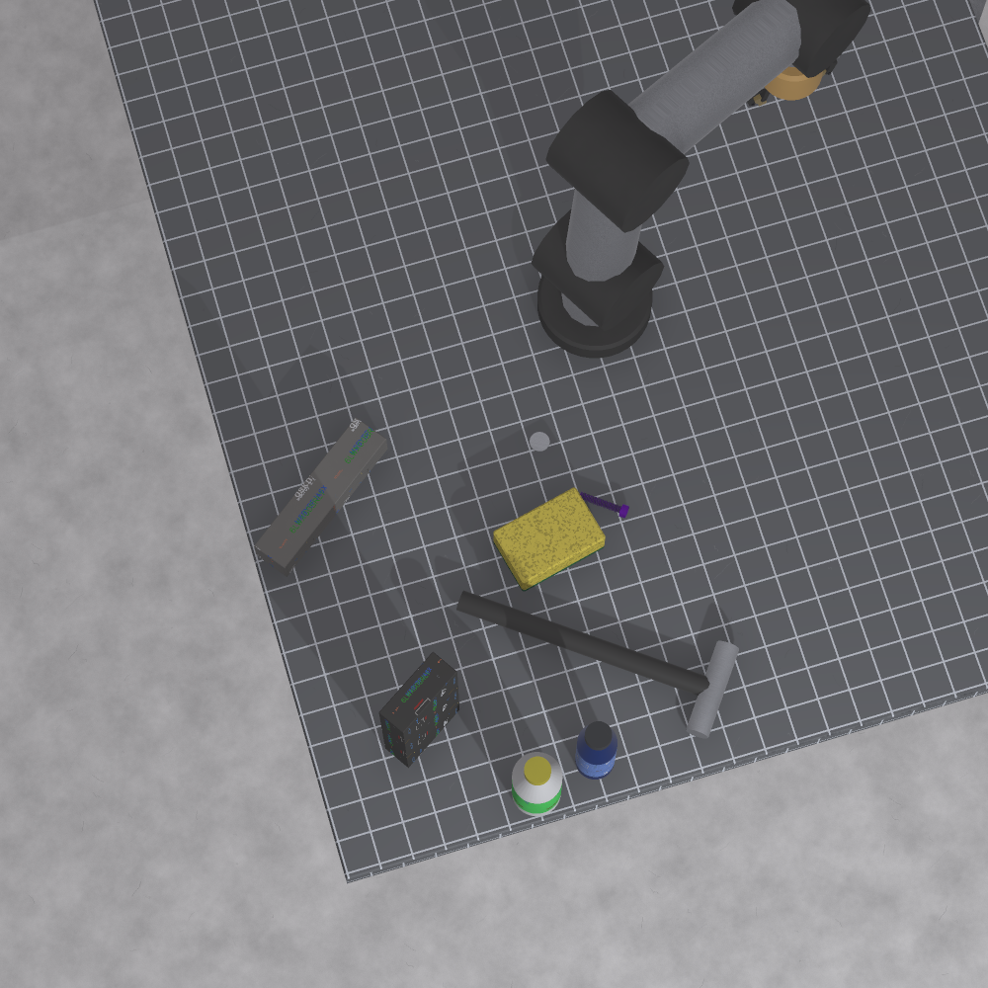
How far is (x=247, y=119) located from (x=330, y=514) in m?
0.523

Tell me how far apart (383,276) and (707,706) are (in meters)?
0.653

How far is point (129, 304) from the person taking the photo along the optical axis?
14.207 ft

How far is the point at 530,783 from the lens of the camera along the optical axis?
323.3cm

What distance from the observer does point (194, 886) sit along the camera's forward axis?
407.6cm

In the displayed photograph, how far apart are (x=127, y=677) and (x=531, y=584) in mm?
967

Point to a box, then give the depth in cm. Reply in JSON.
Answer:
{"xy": [321, 497], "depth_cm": 340.0}

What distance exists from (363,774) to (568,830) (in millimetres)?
809

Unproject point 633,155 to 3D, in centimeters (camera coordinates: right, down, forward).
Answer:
(14.6, -35.4, 308.3)

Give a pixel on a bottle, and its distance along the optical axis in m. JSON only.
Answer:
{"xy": [596, 750], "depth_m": 3.232}

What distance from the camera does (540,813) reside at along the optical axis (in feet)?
10.881

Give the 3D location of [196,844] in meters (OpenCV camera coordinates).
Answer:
(-0.414, 0.487, 4.093)

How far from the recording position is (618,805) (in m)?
4.108

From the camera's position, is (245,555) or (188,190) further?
(245,555)

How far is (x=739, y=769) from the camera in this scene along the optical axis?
4.123 metres

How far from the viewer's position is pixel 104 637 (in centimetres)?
418.1

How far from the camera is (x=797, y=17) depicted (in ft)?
10.531

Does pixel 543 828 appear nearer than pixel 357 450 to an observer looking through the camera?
No
